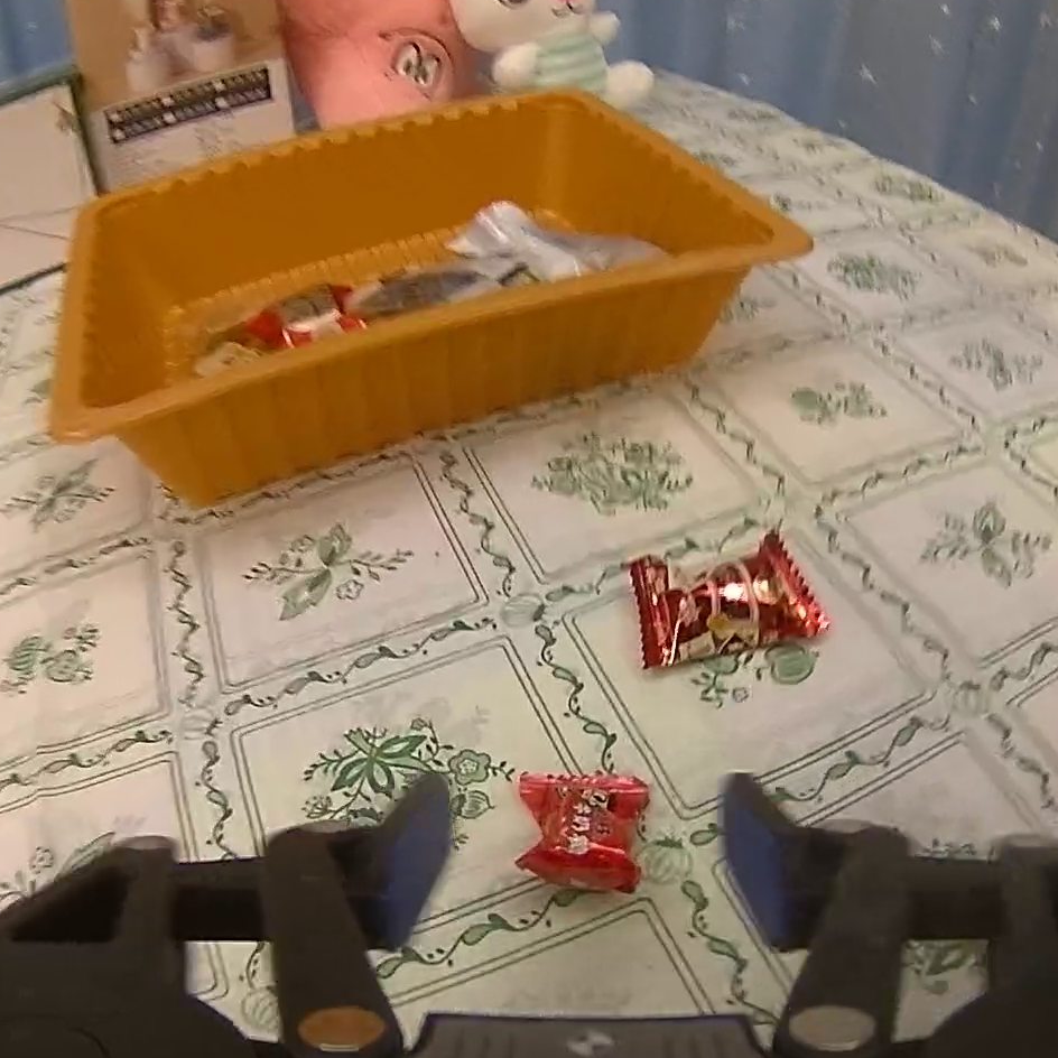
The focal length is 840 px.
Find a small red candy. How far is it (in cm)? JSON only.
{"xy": [578, 832], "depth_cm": 18.0}
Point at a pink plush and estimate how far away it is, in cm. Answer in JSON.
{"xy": [370, 30], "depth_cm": 45.2}
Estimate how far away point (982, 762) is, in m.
0.21
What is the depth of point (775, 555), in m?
0.24
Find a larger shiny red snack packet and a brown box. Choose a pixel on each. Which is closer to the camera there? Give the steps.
Larger shiny red snack packet: pixel (724, 599), depth: about 22.8 cm
Brown box: pixel (184, 67), depth: about 40.2 cm
Comparison: 22.8 < 40.2
Closer: larger shiny red snack packet
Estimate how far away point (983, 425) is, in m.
0.31
